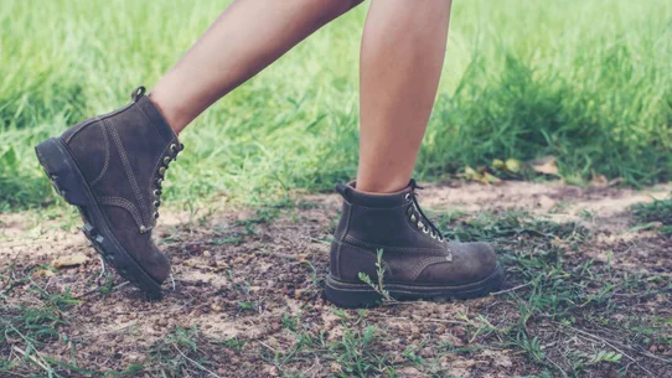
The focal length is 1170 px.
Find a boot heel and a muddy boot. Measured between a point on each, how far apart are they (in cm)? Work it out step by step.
Boot heel: pixel (62, 171), depth: about 178.3 cm
Muddy boot: pixel (118, 184), depth: about 181.9 cm
Offset in the image plane: about 8.2 cm
Depth offset = 181.9 - 178.3 = 3.6 cm
Straight-line distance = sqrt(offset in the image plane^2 + depth offset^2) = sqrt(8.2^2 + 3.6^2) = 9.0 cm
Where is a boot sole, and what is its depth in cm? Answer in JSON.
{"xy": [408, 291], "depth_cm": 191.9}
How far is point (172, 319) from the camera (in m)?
1.844
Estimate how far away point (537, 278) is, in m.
1.988
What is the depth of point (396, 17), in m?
1.734
